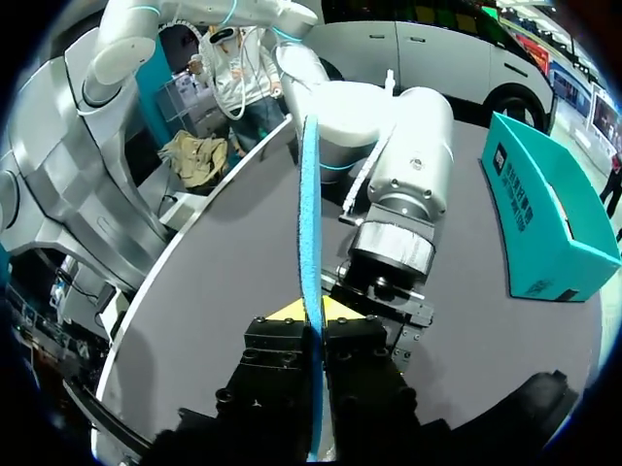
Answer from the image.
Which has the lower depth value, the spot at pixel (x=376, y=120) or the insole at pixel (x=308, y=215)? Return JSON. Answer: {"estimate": "insole at pixel (x=308, y=215)"}
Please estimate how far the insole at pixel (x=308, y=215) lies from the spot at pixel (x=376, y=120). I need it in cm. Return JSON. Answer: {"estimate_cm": 19.1}
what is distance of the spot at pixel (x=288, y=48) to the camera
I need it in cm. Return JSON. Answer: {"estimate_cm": 32.3}
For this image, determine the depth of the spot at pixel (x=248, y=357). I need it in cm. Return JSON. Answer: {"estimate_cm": 6.9}
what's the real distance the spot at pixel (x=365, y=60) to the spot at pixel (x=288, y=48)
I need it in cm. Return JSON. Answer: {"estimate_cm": 202.2}
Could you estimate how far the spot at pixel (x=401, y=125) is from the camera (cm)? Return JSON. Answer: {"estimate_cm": 21.2}
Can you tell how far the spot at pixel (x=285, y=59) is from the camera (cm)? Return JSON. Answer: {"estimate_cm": 31.7}
